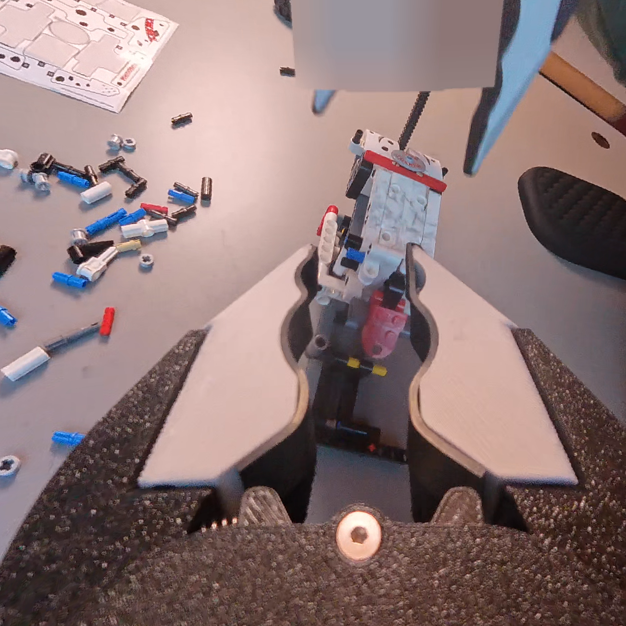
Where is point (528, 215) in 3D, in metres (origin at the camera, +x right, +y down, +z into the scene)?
(0.229, -0.103, 0.368)

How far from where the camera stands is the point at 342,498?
0.700 ft

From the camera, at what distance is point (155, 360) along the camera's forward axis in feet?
0.730

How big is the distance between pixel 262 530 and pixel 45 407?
0.185 meters

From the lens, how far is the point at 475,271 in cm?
31.8

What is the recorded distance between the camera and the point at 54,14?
30.8 centimetres

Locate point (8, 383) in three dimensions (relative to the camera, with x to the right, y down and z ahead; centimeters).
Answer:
(-13.4, 3.1, 20.3)

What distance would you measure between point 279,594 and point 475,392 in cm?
4.8

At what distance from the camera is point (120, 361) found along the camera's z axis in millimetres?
218

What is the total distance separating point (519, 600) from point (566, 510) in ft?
0.059

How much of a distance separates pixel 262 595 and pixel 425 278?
0.284 feet

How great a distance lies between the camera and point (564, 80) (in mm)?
547

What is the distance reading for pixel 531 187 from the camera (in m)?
0.376

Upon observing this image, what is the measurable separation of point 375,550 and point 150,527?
0.033 meters

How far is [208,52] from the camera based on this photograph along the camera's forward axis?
1.142 ft

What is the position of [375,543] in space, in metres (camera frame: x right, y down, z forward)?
(0.009, 0.031, 0.054)

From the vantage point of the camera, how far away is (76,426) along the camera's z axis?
201 mm
